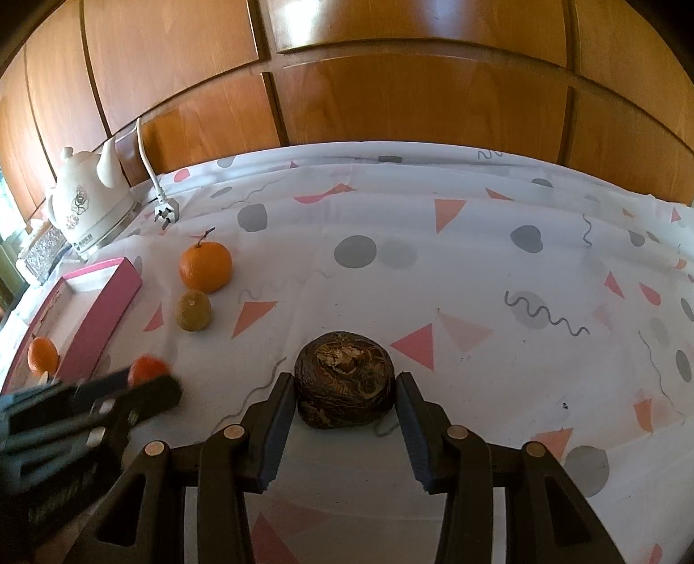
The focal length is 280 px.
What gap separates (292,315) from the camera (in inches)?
6.38

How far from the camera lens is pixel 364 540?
0.235 feet

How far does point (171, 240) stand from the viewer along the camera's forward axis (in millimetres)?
227

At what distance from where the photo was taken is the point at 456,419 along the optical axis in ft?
0.35

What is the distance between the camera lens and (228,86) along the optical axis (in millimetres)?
282

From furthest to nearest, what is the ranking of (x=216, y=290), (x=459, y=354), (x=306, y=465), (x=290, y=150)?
(x=290, y=150) → (x=216, y=290) → (x=459, y=354) → (x=306, y=465)

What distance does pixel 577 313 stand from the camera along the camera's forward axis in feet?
0.44

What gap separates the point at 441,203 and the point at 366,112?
0.618 feet

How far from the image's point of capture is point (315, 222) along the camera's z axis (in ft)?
0.71

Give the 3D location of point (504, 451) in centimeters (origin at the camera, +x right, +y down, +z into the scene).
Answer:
(4.9, 5.1, 6.2)

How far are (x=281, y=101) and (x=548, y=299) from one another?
364mm

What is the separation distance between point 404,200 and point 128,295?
24.1 centimetres

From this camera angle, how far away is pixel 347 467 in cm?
9.7

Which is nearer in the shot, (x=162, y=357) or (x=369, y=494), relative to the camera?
(x=369, y=494)

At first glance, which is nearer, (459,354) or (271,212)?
(459,354)

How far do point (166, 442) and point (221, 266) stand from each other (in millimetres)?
119

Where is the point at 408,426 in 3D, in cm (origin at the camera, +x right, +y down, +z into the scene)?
(2.2, 5.1, 8.6)

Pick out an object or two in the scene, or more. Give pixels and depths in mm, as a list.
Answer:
- patterned tablecloth [440,262]: 180 mm
- dark brown fruit [345,385]: 102 mm
- wooden cabinet [395,83]: 260 mm
